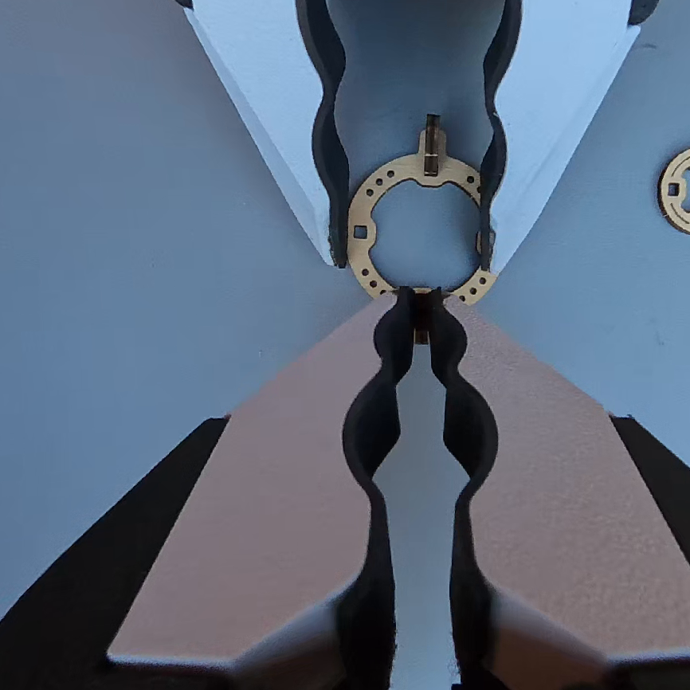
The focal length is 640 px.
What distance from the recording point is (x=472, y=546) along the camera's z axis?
0.074m

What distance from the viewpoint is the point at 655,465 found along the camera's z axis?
8.2cm

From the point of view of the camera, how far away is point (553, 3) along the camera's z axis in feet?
0.335

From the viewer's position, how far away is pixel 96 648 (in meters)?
0.069

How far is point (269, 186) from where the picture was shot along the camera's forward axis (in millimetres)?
166

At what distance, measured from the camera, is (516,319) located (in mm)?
162

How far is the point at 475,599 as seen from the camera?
0.069m

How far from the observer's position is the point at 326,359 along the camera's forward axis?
4.35 inches
